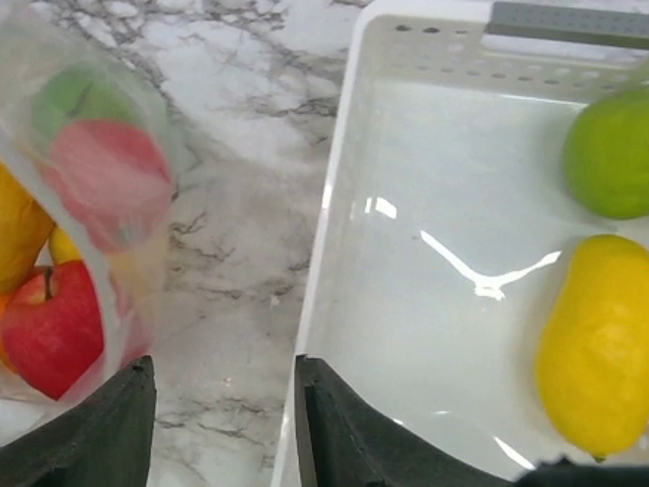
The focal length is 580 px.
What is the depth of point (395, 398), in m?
0.38
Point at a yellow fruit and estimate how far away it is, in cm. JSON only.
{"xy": [608, 338], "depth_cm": 30.1}
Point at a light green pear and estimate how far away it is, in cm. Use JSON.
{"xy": [640, 148], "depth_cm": 28.0}
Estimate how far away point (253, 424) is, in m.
0.40
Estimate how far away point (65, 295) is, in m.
0.30
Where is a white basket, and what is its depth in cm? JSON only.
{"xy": [450, 222], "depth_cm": 36.5}
